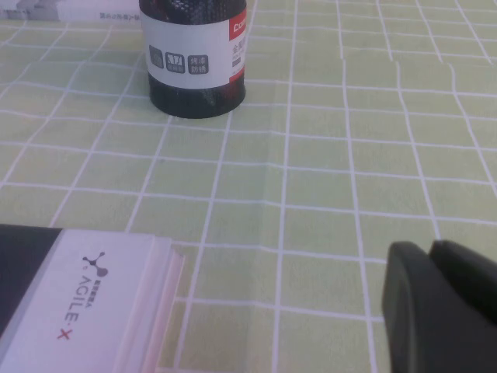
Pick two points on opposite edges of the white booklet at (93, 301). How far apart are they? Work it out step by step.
Physical size ≈ 7.4 cm
Edge pixels: (20, 301), (171, 301)
Size in the image = 171 - 20 = 151 px
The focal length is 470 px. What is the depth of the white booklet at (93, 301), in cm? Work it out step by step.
Distance = focal length × physical size / size in the image = 470 × 7.4 / 151 = 23.0 cm
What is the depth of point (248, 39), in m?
0.485
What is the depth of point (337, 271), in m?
0.268
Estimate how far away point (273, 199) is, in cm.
31.1
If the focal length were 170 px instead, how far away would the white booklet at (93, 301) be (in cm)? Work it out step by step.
Distance = focal length × physical size / size in the image = 170 × 7.4 / 151 = 8.3 cm
